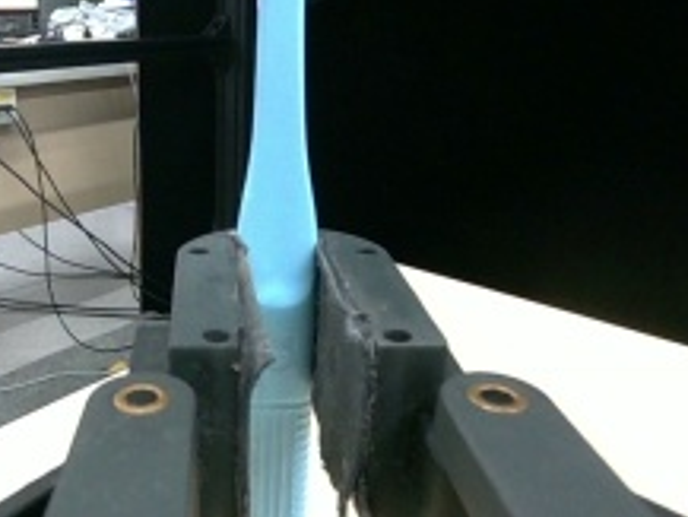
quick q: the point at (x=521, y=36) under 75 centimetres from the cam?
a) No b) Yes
a) No
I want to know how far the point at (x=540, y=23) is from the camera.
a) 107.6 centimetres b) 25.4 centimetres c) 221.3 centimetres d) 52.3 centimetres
a) 107.6 centimetres
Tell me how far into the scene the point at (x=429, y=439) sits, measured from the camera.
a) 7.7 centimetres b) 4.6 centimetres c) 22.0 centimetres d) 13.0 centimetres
a) 7.7 centimetres
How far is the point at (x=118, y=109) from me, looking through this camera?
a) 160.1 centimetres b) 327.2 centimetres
a) 160.1 centimetres
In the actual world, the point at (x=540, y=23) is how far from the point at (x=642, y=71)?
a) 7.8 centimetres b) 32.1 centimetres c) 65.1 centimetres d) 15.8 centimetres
d) 15.8 centimetres
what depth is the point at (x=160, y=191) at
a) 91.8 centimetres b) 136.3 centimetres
b) 136.3 centimetres
